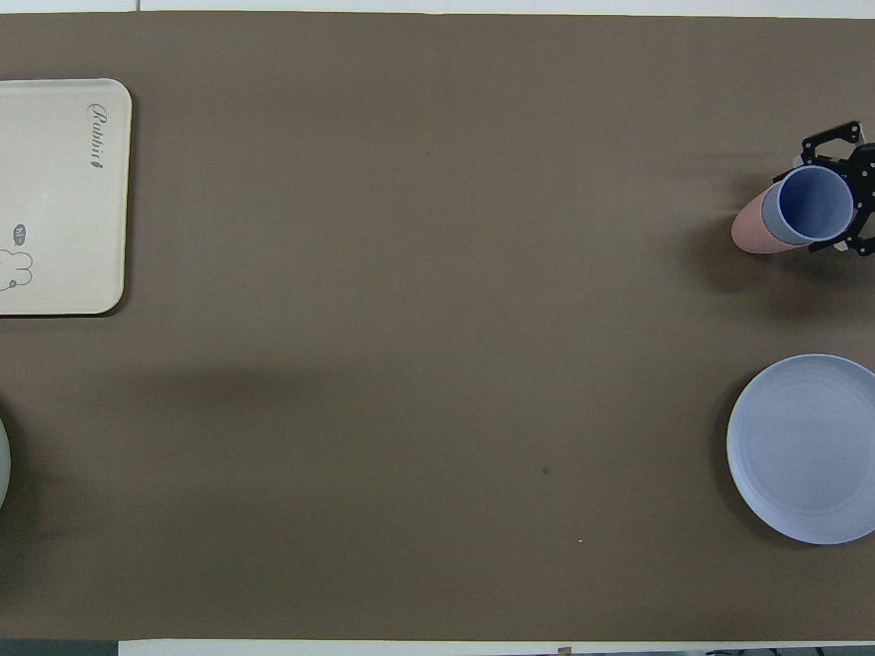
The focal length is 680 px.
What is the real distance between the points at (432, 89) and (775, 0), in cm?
47.9
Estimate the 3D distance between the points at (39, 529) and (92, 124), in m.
0.51
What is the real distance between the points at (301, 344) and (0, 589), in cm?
46.0
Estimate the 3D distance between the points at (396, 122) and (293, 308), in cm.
27.7
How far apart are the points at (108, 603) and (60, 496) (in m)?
0.14
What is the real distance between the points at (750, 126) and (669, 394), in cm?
36.7
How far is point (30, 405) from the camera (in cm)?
84.1
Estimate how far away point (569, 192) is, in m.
0.88
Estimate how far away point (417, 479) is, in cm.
83.4
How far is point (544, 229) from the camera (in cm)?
87.1
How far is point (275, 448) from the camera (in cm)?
84.0
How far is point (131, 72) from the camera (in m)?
0.89
